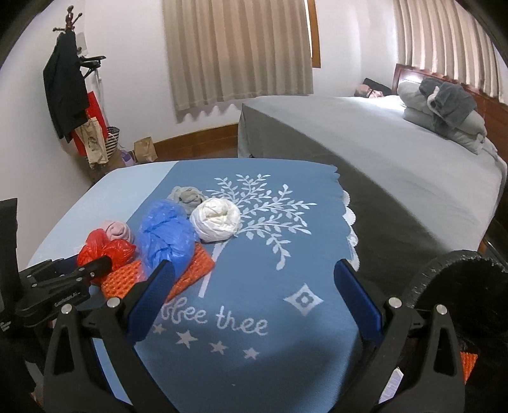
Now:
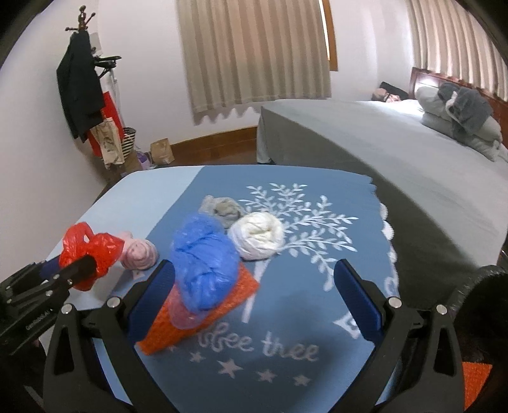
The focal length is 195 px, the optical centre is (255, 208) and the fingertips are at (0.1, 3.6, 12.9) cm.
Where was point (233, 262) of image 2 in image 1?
[188, 240]
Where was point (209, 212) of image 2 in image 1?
[174, 200]
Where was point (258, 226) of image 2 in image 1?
[213, 209]
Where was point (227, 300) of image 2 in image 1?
[185, 276]
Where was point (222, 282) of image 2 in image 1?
[177, 257]
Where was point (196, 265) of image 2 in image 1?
[156, 242]
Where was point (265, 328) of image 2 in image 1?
[219, 302]
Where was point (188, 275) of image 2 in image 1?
[149, 252]
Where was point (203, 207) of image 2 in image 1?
[170, 195]
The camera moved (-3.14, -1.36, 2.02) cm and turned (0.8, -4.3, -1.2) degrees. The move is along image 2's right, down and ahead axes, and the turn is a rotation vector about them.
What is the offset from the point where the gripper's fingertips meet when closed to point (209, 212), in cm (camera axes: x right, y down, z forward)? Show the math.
Same point in image 1: (174, 200)
Lens distortion: too large to triangulate
Depth ≈ 22.0 cm
Right of the camera = (x − centre x) × depth ÷ focal length = (209 − 255) × 22.0 ÷ 195 = -5.2 cm
Down from the camera = (y − centre y) × depth ÷ focal length = (212 − 208) × 22.0 ÷ 195 = 0.5 cm
From the fingertips = (right, down, depth) − fingertips = (-5.2, 0.5, 22.0) − (0.1, 3.6, 12.9) = (-5.3, -3.1, 9.1) cm
Would the fingertips close on that exact spot? no
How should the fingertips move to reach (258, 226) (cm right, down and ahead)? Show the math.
Same point in image 1: (213, 209)
Lens distortion: small
With the camera's turn undone = (213, 209) rotated by (-0.8, 4.3, 1.2) degrees = (228, 211)
Shift in x = 228 − 258 = -30 px
Pixels from centre = 228 − 255 = -27 px
Depth = (focal length × move right − pixels from centre × move ahead) ÷ shift = (195 × (-3.14) − (-27) × 2.02) ÷ (-30) = (-612.3 − (-54.54)) ÷ (-30) = -557.76 ÷ (-30) = 18.6 cm
Right of the camera = (x − centre x) × depth ÷ focal length = (258 − 255) × 18.6 ÷ 195 = 0.3 cm
Down from the camera = (y − centre y) × depth ÷ focal length = (226 − 208) × 18.6 ÷ 195 = 1.7 cm
From the fingertips = (right, down, depth) − fingertips = (0.3, 1.7, 18.6) − (0.1, 3.6, 12.9) = (0.2, -1.9, 5.7) cm
Would the fingertips close on that exact spot? no
